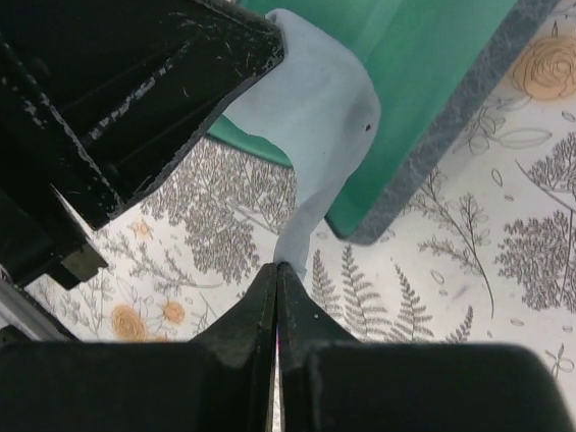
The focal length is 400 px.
(1) How far does the camera sit from the point at 163,385? (in cm) Tell me briefly.
Solution: It's 3.1 cm away.
(2) How far does the camera sit from the point at 61,264? (in cm) Tell me briefly.
Solution: It's 8.0 cm away.
(3) How far does the camera sit from the point at 120,270? (in cm) Tell me briefly.
Solution: It's 31.7 cm away.
(4) How far does the camera sit from the point at 510,77? (in cm) Tell me briefly.
Solution: It's 18.2 cm away.
